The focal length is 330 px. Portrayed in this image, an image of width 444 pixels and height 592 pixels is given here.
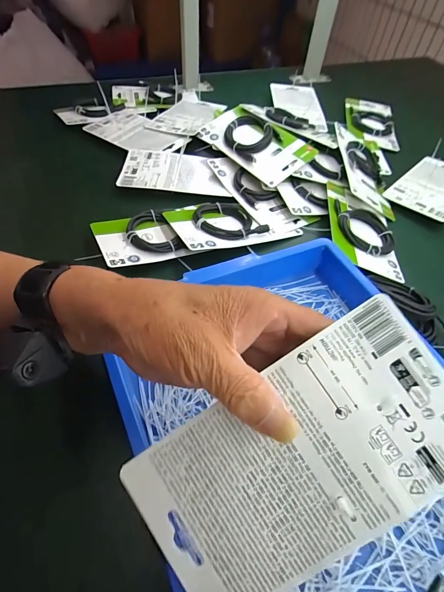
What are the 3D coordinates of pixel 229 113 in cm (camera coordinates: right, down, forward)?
(1.3, -31.2, 56.5)

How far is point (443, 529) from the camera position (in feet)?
0.843

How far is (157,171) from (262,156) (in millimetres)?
168

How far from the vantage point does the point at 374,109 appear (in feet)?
2.318

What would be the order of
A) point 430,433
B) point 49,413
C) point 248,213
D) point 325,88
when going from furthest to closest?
point 325,88 → point 248,213 → point 49,413 → point 430,433

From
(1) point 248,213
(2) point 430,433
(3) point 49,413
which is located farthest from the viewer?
(1) point 248,213

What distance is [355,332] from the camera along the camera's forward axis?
0.597 ft

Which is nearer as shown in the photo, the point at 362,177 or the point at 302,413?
the point at 302,413

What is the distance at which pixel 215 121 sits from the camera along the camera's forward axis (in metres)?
0.562

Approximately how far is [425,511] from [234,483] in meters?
0.186

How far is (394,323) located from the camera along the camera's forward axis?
181mm

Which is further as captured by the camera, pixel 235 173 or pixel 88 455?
pixel 235 173

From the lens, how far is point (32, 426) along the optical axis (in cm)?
33.2

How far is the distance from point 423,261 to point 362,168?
0.543ft

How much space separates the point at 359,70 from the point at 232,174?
677mm

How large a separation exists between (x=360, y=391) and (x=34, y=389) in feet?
1.021

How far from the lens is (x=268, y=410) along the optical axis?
0.165 m

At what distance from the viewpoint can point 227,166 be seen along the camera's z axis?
53.4 cm

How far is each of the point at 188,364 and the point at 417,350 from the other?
0.123 metres

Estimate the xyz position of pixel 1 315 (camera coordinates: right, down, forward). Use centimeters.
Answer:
(-20.3, 1.8, 30.4)

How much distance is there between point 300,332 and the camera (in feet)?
0.642

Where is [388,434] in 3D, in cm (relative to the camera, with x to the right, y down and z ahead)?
(8.7, 7.2, 17.3)

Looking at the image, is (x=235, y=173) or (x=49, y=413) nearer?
(x=49, y=413)
